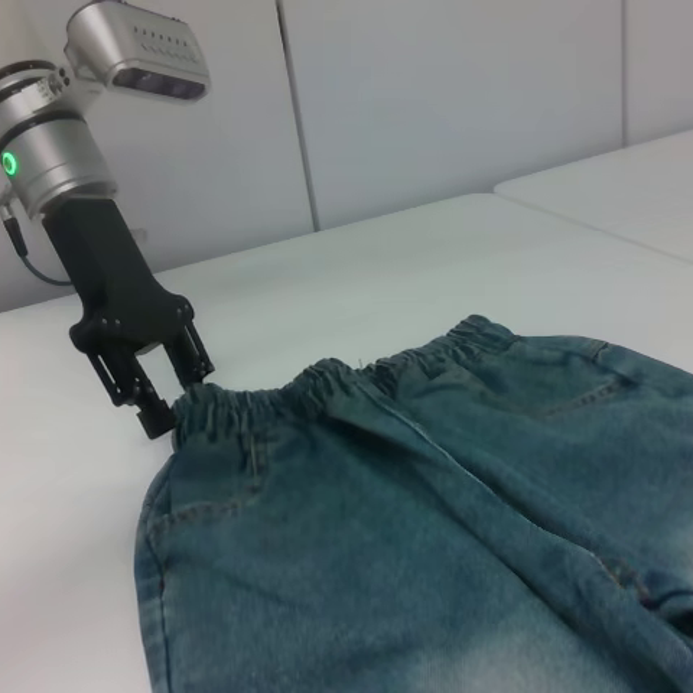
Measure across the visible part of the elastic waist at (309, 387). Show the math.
Physical span ≈ 23.8 cm
Endpoints: (178, 421), (514, 336)
Apparent span = √((514 − 178)² + (421 − 336)²) = 347 px
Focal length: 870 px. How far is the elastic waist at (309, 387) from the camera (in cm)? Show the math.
Depth = focal length × physical span / apparent span = 870 × 23.8 / 347 = 59.7 cm
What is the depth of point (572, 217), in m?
0.854
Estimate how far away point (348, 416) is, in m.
0.548
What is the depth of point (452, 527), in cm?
44.4
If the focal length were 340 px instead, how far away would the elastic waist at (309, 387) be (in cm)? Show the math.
Depth = focal length × physical span / apparent span = 340 × 23.8 / 347 = 23.3 cm
